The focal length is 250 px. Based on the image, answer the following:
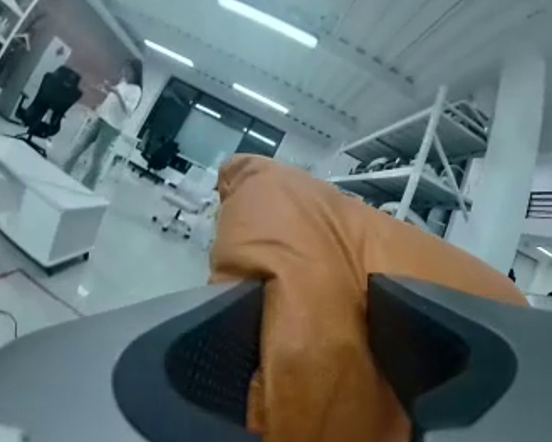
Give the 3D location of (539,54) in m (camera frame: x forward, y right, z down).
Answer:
(0.944, 1.859, -1.069)

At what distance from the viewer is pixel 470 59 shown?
1584mm

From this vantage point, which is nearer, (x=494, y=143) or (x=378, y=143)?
(x=494, y=143)

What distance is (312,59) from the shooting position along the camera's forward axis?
10.065 feet

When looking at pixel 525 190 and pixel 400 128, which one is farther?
pixel 400 128

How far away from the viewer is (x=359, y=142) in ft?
8.233

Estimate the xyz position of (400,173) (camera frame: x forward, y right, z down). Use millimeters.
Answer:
(1421, 762, -268)

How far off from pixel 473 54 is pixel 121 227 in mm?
3851

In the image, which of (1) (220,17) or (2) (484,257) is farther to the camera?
(1) (220,17)

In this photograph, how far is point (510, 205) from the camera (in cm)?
107.5

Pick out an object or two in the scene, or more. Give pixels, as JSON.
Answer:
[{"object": "orange fabric", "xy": [297, 239]}]

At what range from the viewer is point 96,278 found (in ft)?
5.120

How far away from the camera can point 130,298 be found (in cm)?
158.7

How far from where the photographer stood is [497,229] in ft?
3.582

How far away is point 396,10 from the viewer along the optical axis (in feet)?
5.189

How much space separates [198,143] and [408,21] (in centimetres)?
468.7

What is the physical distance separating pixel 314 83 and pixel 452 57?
235.4cm

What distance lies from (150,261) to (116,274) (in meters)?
0.469
